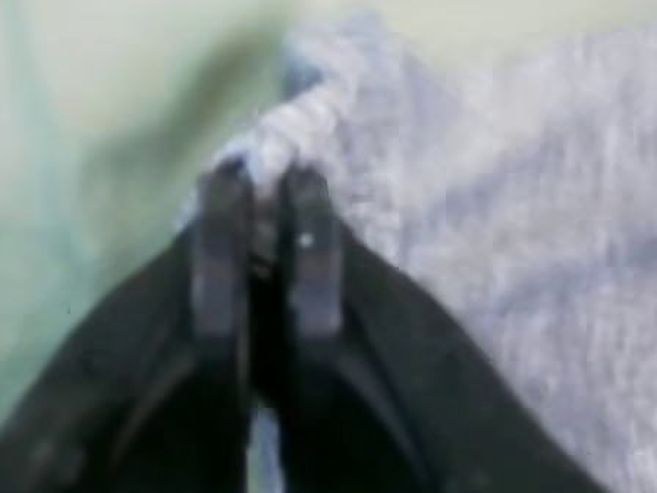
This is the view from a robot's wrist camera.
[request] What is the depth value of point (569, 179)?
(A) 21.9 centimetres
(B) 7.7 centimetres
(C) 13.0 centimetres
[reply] A
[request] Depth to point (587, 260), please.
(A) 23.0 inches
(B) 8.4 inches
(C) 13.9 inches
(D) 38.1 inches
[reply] B
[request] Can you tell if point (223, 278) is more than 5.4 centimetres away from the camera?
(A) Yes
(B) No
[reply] A
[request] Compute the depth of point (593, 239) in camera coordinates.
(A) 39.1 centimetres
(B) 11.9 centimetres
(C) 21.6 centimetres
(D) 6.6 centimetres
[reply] C
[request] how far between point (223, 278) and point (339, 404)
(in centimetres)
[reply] 1.9 centimetres
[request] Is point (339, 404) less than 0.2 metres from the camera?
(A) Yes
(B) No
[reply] A
